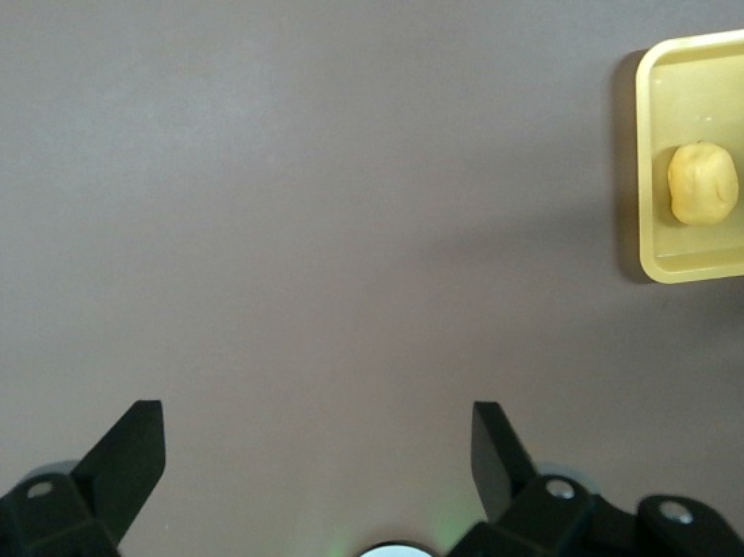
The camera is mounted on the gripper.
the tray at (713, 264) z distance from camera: 59.3cm.
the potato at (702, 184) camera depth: 54.4cm.
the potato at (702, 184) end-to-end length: 9.0cm.
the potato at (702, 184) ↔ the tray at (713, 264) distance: 10.9cm.
